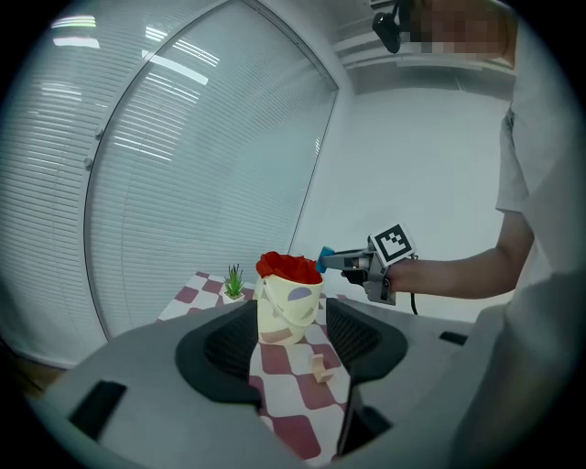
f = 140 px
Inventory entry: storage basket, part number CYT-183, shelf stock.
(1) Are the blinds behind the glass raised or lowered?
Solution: They are lowered.
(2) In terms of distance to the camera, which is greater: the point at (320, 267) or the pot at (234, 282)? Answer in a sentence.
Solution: The pot is the more distant one.
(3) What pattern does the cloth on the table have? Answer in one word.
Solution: Checkered
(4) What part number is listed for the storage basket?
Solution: The storage basket's part number is CYT-183.
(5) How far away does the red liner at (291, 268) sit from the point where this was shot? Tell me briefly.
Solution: 0.434 m or so.
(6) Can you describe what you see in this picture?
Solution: A person wearing a light-coloured top holds a gripper device beside a cream container with red material in it, on a table with a small green plant, next to large glass panels with blinds.
